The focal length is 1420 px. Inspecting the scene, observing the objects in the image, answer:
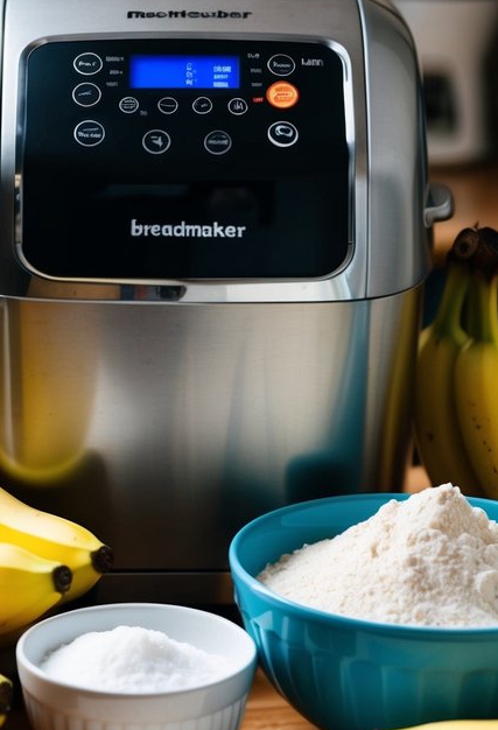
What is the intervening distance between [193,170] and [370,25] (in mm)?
158

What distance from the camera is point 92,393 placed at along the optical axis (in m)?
0.91

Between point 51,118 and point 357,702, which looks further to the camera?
point 51,118

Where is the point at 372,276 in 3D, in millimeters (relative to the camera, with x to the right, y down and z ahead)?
(79, -56, 906)

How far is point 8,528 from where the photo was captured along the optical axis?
2.84 ft

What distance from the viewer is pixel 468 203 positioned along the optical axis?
2271mm

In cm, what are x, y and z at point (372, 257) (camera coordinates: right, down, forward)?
(8, -7, 91)

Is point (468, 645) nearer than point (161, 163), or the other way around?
point (468, 645)

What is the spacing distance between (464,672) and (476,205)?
1.59m

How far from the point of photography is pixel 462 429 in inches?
40.0

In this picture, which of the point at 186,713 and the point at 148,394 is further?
the point at 148,394

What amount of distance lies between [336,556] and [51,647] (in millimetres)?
164

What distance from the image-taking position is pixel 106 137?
35.6 inches

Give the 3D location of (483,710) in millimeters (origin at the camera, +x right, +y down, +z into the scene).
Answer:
(118, 174, 745)

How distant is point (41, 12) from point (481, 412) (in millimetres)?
406

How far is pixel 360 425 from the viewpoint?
94 centimetres

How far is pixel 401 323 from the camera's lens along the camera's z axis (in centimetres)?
93

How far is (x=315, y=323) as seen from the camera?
905mm

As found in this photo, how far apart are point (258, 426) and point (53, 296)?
0.16m

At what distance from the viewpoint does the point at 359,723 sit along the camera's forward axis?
76 centimetres

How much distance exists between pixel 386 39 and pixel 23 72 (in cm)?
24
